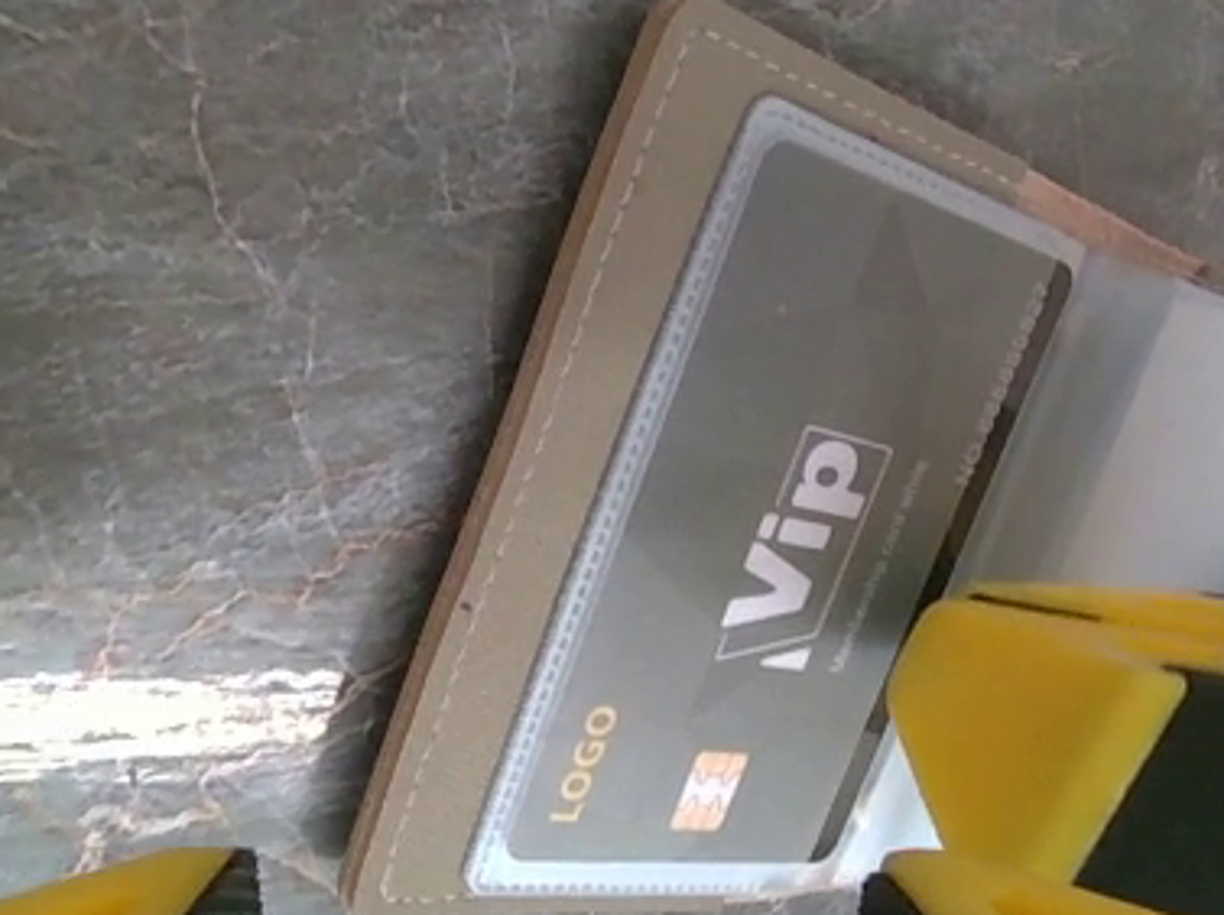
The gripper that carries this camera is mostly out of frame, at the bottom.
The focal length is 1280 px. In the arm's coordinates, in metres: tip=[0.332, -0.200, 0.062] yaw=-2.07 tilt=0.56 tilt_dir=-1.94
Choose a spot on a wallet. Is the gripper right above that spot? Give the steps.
Wallet: pixel (511, 595)
Where the gripper would land: (313, 621)
Offset right in the image ≈ 0.021 m
Offset up in the image ≈ -0.001 m
Image right, in the arm's axes = (cos(yaw), sin(yaw)) = (cos(-2.07), sin(-2.07)) = (-0.479, -0.878)
Image up, in the arm's axes = (-sin(yaw), cos(yaw)) = (0.878, -0.479)
Move = offset right · image right + offset up · image up = 0.021 · (-0.479, -0.878) + (-0.001) · (0.878, -0.479) = (-0.011, -0.018) m
Target = tip + move = (0.332, -0.200) + (-0.011, -0.018) = (0.321, -0.218) m
Length of the move = √((-0.011)² + (-0.018)²) = 0.021 m
Lined up (within 0.02 m)? 0.021 ≥ 0.02, so no
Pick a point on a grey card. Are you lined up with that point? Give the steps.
Grey card: pixel (819, 530)
Where the gripper would land: (313, 621)
Offset right in the image ≈ 0.060 m
Offset up in the image ≈ -0.001 m
Image right, in the arm's axes = (cos(yaw), sin(yaw)) = (cos(-2.07), sin(-2.07)) = (-0.479, -0.878)
Image up, in the arm's axes = (-sin(yaw), cos(yaw)) = (0.878, -0.479)
Move = offset right · image right + offset up · image up = 0.060 · (-0.479, -0.878) + (-0.001) · (0.878, -0.479) = (-0.030, -0.052) m
Target = tip + move = (0.332, -0.200) + (-0.030, -0.052) = (0.302, -0.252) m
Length of the move = √((-0.030)² + (-0.052)²) = 0.060 m
Lined up (within 0.02 m)? 0.060 ≥ 0.02, so no
